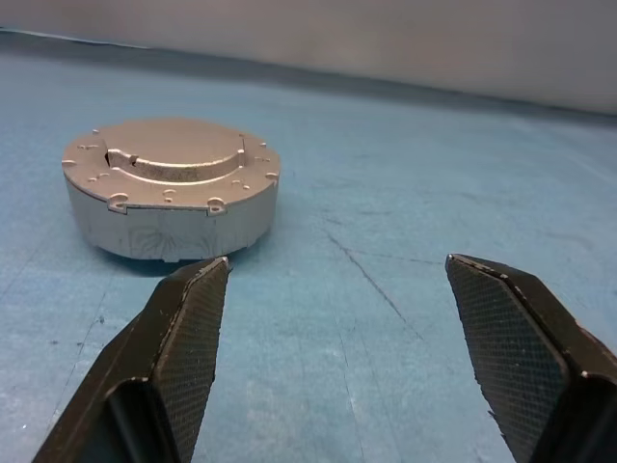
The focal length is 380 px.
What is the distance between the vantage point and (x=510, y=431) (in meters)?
0.075

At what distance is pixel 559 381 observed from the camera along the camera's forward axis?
6.1 centimetres

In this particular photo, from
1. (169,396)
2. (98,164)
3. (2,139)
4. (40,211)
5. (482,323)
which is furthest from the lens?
(2,139)

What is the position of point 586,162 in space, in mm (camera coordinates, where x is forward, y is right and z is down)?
(404, 300, -79)

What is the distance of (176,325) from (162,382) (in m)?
0.010

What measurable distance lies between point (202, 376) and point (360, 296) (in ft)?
0.348

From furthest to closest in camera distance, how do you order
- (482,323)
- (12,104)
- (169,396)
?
(12,104), (482,323), (169,396)

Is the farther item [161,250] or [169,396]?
[161,250]

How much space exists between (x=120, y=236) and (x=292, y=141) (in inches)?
7.34

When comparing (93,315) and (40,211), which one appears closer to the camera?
(93,315)

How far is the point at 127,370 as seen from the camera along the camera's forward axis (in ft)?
0.197

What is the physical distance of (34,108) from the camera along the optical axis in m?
0.304

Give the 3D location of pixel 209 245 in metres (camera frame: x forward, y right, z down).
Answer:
(0.175, -0.046, 0.005)

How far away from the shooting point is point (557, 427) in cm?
6.2

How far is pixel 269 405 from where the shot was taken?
0.441ft

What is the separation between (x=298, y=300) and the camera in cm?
17.3

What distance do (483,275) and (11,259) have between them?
0.191 m

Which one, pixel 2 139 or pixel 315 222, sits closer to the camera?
pixel 315 222

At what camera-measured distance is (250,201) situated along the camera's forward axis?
0.175m

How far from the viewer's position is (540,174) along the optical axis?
354mm

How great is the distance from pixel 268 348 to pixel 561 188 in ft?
1.029

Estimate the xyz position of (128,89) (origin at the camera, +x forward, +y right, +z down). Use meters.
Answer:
(0.375, -0.179, -0.146)

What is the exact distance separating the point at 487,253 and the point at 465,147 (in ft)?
0.638
